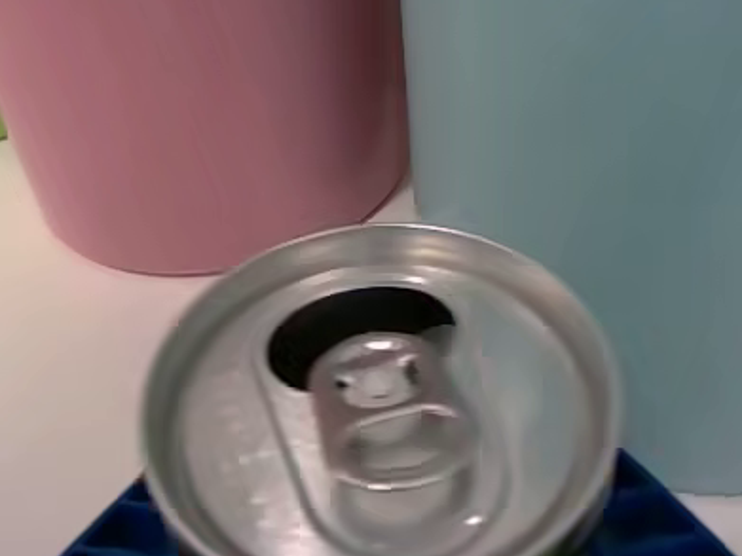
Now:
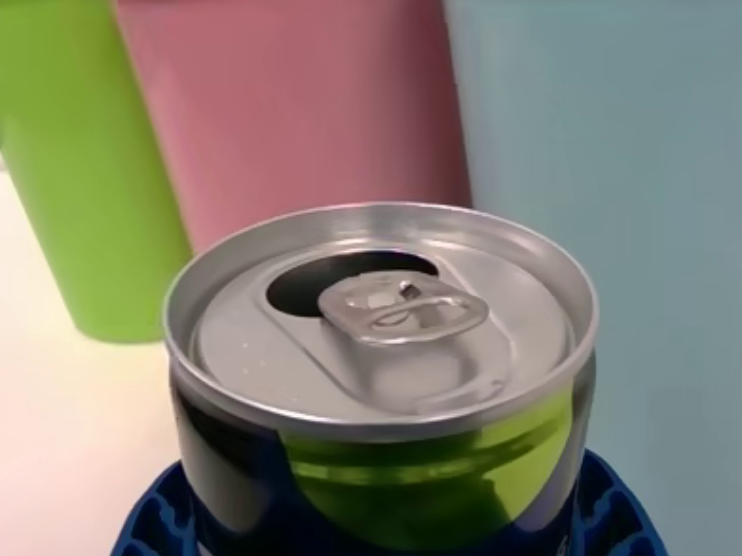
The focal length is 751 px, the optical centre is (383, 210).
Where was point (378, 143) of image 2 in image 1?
out of view
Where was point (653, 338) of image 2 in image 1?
[713, 90]
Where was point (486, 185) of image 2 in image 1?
out of view
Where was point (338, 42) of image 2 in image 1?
out of view
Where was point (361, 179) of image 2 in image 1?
out of view
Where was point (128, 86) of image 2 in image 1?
out of view
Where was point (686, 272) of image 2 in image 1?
out of view
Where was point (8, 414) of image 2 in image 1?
out of view
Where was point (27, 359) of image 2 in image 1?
out of view
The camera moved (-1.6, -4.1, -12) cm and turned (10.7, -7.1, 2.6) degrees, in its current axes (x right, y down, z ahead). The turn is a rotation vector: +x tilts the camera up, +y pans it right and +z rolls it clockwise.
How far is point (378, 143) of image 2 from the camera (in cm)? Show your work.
In image 1: out of view, so can't triangulate
Depth by eye: about 31.4 cm
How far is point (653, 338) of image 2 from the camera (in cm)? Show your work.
In image 1: (713, 90)
Lens distortion: small
With the camera's turn undone = (713, 90) rotated by (-10.7, 7.1, -2.6) degrees = (822, 211)
Shift in x = 822 - 653 = 169 px
Pixels from centre = 822 - 383 = 439 px
Depth = (focal length * move right - pixels from centre * move ahead) / shift = (751 * (-1.6) - 439 * (-12)) / 169 = (-1201.6 - (-5268)) / 169 = 4066.4 / 169 = 24.1 cm
